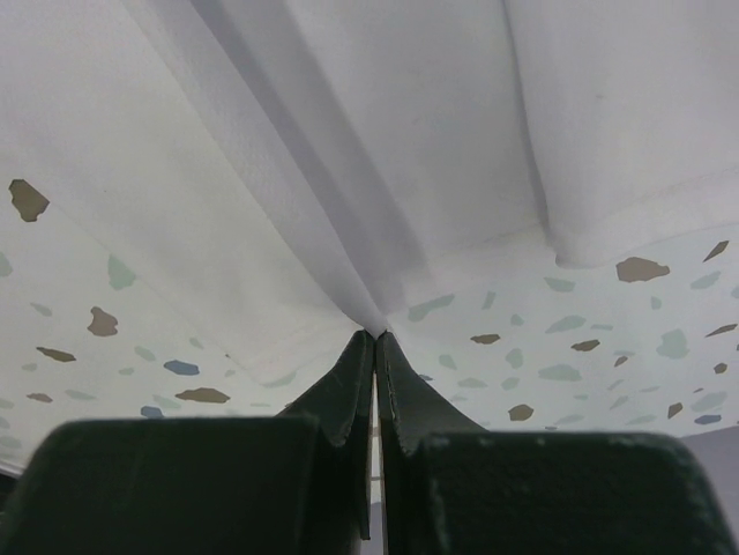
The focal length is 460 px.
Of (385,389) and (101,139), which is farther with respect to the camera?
(101,139)

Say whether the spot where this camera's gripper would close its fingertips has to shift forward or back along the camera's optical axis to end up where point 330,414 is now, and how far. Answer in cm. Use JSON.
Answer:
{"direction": "back", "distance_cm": 7.0}

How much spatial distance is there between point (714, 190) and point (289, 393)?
0.197 meters

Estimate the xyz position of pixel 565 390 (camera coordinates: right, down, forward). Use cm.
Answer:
(9.8, 5.6, 23.8)

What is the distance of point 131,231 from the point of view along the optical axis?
15.3cm

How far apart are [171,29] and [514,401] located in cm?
22.3

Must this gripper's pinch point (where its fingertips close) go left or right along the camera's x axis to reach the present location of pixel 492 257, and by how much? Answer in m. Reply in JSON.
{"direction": "right", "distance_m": 0.043}

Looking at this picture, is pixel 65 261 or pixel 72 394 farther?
pixel 72 394

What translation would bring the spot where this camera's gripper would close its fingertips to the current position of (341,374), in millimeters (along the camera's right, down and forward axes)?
(-7, 2, -48)

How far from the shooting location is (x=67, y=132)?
0.127m

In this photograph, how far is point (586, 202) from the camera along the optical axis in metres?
0.147

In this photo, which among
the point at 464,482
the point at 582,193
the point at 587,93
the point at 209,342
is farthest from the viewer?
the point at 209,342

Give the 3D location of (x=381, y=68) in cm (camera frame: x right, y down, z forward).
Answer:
(0.1, -5.6, 11.8)

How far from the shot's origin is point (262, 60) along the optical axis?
0.115 metres

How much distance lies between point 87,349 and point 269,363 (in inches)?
3.17

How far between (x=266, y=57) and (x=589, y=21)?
81mm

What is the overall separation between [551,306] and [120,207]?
16.5cm

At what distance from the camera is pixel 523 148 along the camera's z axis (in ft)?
0.447

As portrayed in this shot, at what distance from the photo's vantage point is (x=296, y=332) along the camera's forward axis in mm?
193

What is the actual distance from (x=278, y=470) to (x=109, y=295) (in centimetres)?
17.4

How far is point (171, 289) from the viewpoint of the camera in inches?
6.81

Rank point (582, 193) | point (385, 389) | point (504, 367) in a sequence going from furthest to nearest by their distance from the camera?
1. point (504, 367)
2. point (582, 193)
3. point (385, 389)

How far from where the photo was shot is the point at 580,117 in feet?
0.420

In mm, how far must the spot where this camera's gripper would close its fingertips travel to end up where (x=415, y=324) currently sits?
48

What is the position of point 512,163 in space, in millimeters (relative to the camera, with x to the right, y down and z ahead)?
(41, -37, 140)

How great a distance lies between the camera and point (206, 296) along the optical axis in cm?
17.7

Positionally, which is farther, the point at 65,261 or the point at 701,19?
the point at 65,261
